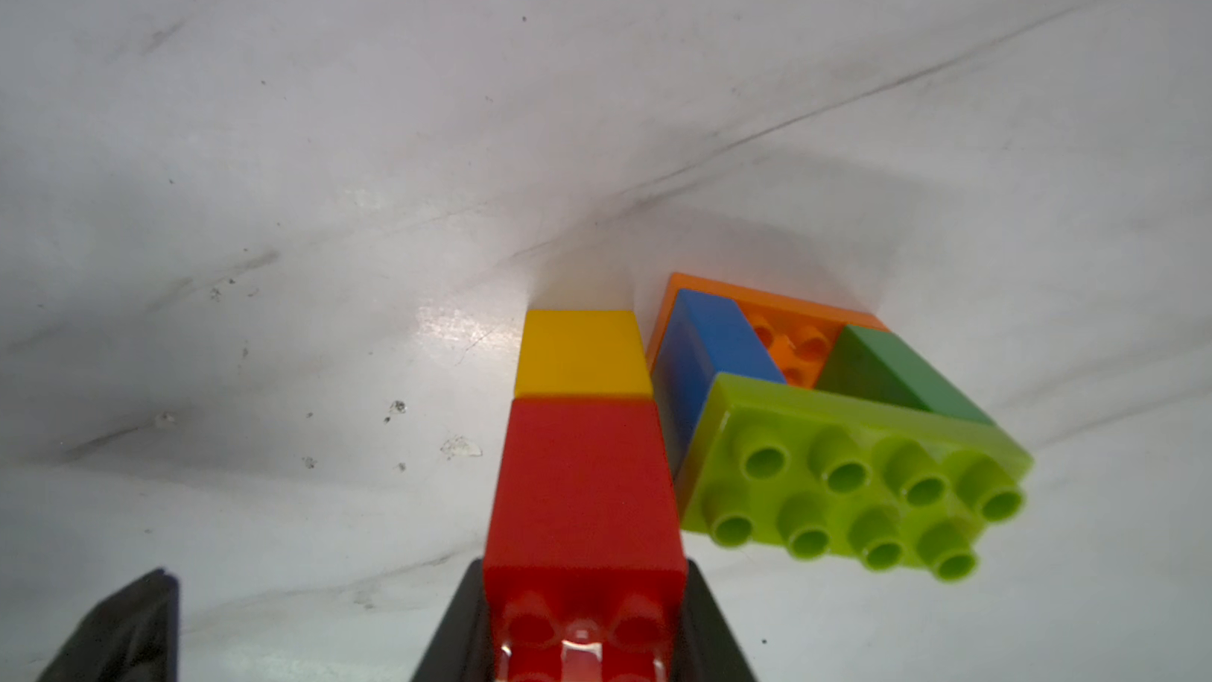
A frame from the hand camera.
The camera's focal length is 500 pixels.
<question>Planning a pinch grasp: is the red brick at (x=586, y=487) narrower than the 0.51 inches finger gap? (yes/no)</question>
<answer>No</answer>
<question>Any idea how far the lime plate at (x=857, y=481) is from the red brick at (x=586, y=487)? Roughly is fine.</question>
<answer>Best guess: 2 inches.</answer>
